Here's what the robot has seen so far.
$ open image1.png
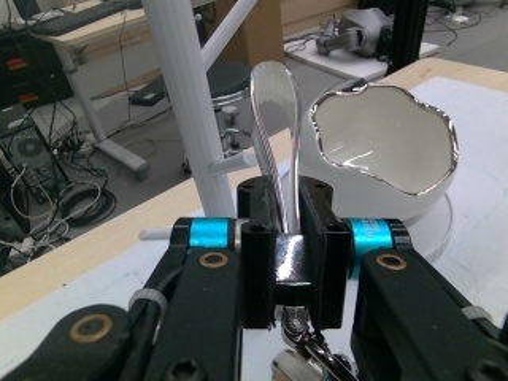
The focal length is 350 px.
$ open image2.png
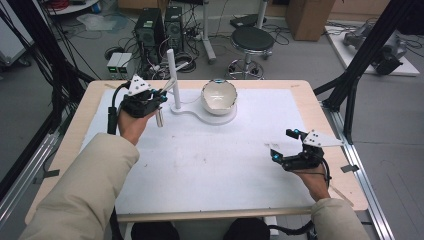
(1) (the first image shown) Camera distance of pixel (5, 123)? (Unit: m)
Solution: 1.39 meters.
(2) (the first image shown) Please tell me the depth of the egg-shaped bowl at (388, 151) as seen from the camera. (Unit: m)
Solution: 0.33 meters.
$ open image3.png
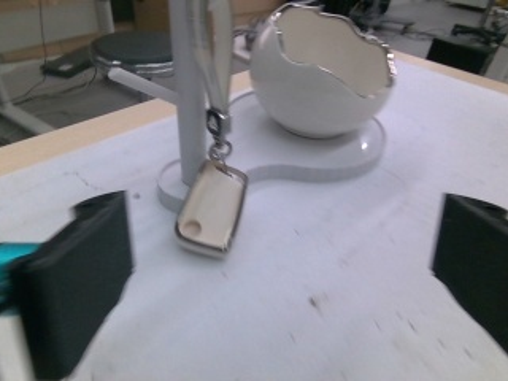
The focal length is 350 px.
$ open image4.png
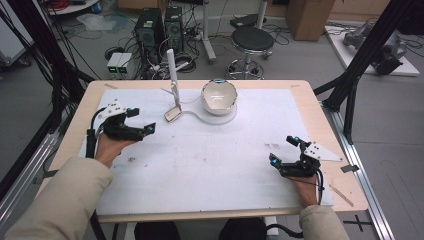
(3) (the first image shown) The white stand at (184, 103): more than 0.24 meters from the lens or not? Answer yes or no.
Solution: No.
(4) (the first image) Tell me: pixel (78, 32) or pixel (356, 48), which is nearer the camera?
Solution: Pixel (78, 32).
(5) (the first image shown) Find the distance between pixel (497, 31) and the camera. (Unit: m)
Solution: 2.48 meters.
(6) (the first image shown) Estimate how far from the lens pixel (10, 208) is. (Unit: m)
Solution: 1.30 meters.
